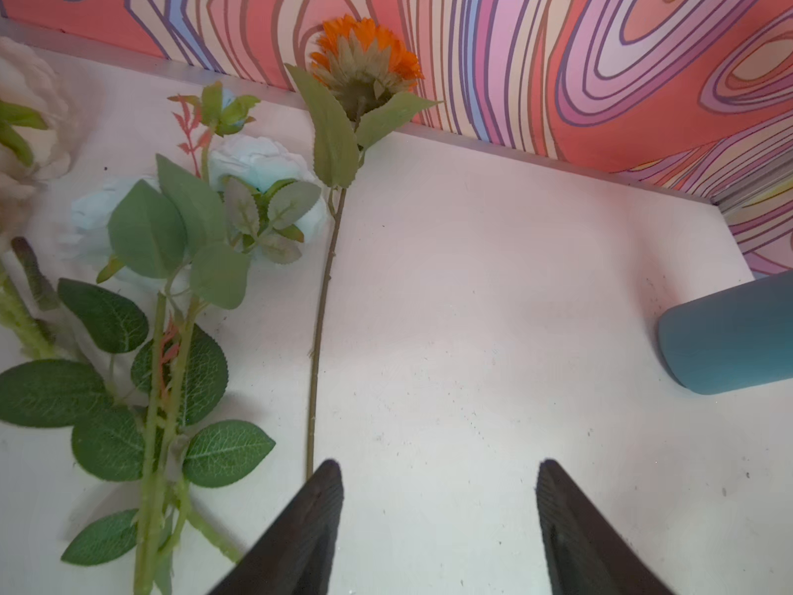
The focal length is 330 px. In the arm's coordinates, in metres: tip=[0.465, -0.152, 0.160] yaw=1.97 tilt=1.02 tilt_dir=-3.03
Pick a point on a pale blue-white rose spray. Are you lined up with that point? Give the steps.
Pale blue-white rose spray: pixel (258, 164)
Going straight down, the gripper lands at: (340, 484)
Error right in the image ≈ -0.082 m
Error up in the image ≈ 0.161 m
Image right, in the arm's axes = (cos(yaw), sin(yaw)) = (cos(1.97), sin(1.97)) = (-0.389, 0.921)
Image up, in the arm's axes = (-sin(yaw), cos(yaw)) = (-0.921, -0.389)
Move = error right × image right + error up × image up = -0.082 × (-0.389, 0.921) + 0.161 × (-0.921, -0.389) = (-0.116, -0.138) m
New position = tip + move = (0.465, -0.152) + (-0.116, -0.138) = (0.349, -0.290) m
Distance to move = √((-0.116)² + (-0.138)²) = 0.180 m
Lined up (within 0.02 m)? 0.180 ≥ 0.02, so no
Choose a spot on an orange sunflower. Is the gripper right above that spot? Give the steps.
Orange sunflower: pixel (367, 56)
Going straight down, the gripper lands at: (340, 484)
Error right in the image ≈ -0.030 m (measured parallel to the ground, though from here the point appears right of the landing spot)
Error up in the image ≈ 0.305 m
Image right, in the arm's axes = (cos(yaw), sin(yaw)) = (cos(1.97), sin(1.97)) = (-0.389, 0.921)
Image up, in the arm's axes = (-sin(yaw), cos(yaw)) = (-0.921, -0.389)
Move = error right × image right + error up × image up = -0.030 × (-0.389, 0.921) + 0.305 × (-0.921, -0.389) = (-0.269, -0.146) m
New position = tip + move = (0.465, -0.152) + (-0.269, -0.146) = (0.196, -0.298) m
Distance to move = √((-0.269)² + (-0.146)²) = 0.306 m
Lined up (within 0.02 m)? 0.306 ≥ 0.02, so no
